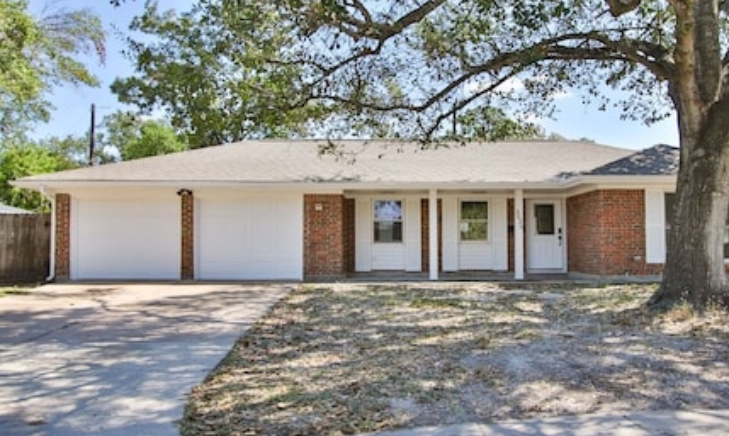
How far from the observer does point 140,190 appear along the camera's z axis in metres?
16.9

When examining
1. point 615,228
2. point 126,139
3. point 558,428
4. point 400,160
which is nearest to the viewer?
point 558,428

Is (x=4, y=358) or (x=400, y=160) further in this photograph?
(x=400, y=160)

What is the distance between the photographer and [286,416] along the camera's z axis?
210 inches

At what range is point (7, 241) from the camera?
17.7 metres

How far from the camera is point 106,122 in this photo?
44.9m

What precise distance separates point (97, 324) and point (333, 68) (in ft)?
17.1

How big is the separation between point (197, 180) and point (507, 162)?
317 inches

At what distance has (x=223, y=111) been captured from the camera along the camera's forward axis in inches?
431

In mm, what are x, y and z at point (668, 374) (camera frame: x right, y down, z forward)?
(2903, 1492, 6260)

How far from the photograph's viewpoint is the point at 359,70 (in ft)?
38.0

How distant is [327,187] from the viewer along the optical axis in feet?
53.5

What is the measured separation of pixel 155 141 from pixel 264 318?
2536cm

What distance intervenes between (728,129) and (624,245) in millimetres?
6467

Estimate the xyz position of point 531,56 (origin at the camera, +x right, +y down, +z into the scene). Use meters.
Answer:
(2.46, -2.38, 9.76)

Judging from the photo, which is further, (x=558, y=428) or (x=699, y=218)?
(x=699, y=218)

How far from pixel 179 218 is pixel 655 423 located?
13.8 m

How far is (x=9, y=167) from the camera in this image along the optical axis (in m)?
34.9

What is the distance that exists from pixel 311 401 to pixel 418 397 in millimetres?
904

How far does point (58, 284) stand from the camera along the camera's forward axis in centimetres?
1622

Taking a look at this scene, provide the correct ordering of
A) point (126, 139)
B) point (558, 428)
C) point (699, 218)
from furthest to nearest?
point (126, 139) > point (699, 218) > point (558, 428)

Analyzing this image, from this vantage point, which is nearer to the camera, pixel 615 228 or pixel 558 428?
pixel 558 428

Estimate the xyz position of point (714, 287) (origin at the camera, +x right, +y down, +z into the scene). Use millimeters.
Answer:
(4906, 977, 9141)
